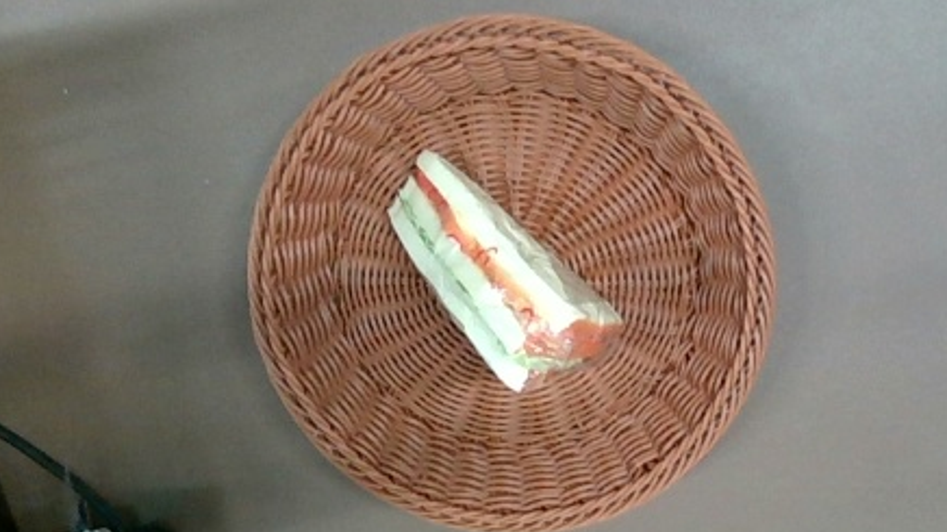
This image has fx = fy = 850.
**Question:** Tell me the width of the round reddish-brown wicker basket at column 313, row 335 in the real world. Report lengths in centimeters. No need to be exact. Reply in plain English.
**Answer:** The real-world width of the round reddish-brown wicker basket at column 313, row 335 is close to 29 centimeters.

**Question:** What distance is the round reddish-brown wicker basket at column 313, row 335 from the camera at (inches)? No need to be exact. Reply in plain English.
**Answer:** From where the picture was taken, the round reddish-brown wicker basket at column 313, row 335 is about 20 inches away.

